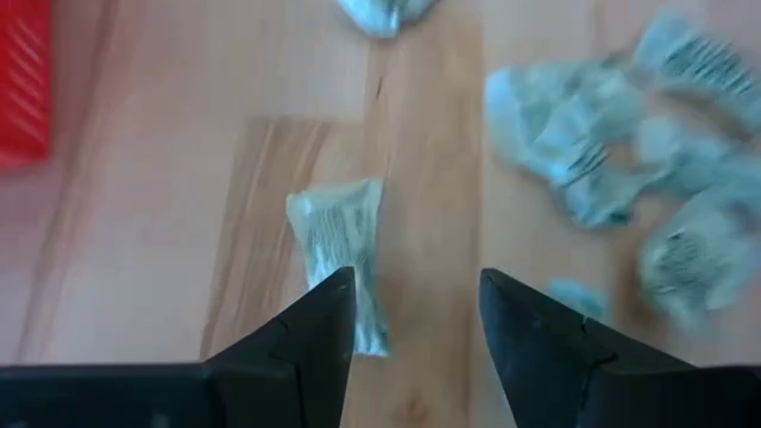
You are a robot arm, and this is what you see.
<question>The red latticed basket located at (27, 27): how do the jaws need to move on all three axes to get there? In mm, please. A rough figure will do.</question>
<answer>128 left, 71 up, 44 forward</answer>
